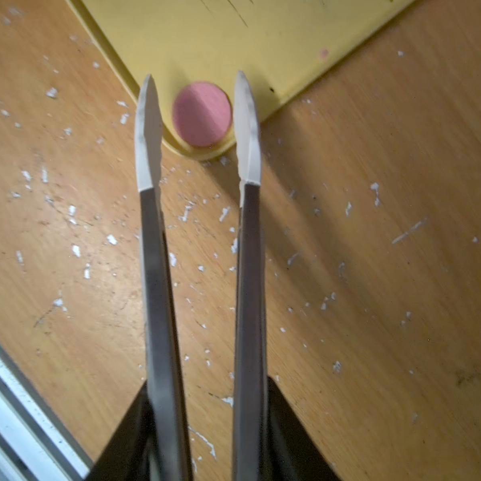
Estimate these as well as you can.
**Question:** Is the gripper horizontally offset to the right of the yellow tray at pixel [182, 41]? Yes or no?
**Answer:** yes

**Question:** Would the gripper's fingertips need to travel more than 74 mm in a straight line to reach the round pink cookie? Yes or no?
**Answer:** yes

